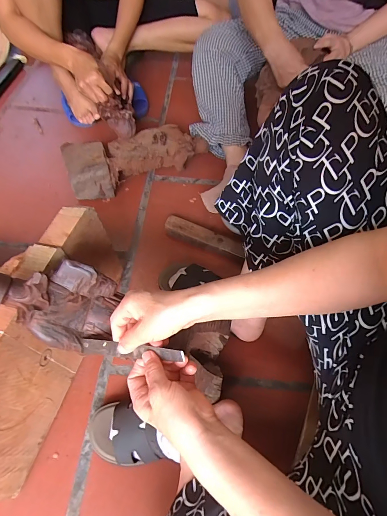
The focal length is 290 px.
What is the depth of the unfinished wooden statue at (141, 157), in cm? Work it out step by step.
Opposite edges: (68, 174), (205, 148)
Actual size ~ 37.7 cm
Size in pixels = sqrt((205 - 68)**2 + (174 - 148)**2) = 139 px
Distance = focal length * actual size / size in pixels = 290 * 37.7 / 139 = 78.7 cm
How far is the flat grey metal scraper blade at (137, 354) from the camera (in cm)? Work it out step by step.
Opposite edges: (82, 345), (185, 357)
Actual size ~ 12.8 cm
Size in pixels = sqrt((185 - 82)**2 + (357 - 345)**2) = 104 px
Distance = focal length * actual size / size in pixels = 290 * 12.8 / 104 = 35.7 cm
